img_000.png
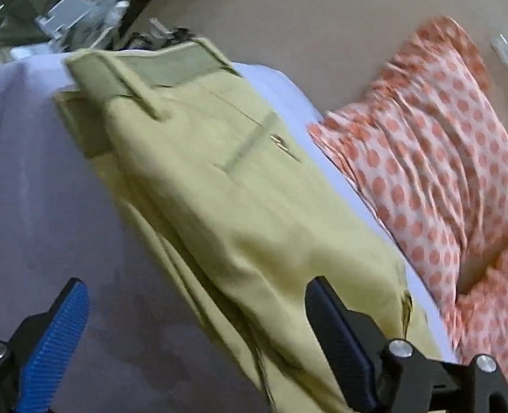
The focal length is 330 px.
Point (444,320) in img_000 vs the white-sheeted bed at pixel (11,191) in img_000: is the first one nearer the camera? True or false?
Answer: false
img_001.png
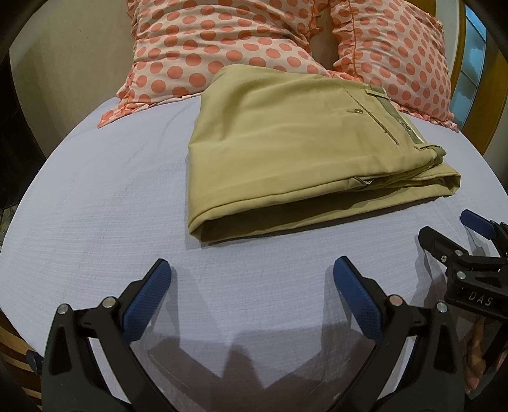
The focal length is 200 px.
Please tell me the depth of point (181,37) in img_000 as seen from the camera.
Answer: 27.6 in
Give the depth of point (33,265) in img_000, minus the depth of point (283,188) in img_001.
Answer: 2.1 in
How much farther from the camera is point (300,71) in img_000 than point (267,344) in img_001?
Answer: 23.5 in
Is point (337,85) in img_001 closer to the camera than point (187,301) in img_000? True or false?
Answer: false
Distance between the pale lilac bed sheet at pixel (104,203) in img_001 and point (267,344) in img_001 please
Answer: 7.1 in
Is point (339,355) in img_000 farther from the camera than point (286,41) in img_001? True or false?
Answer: false
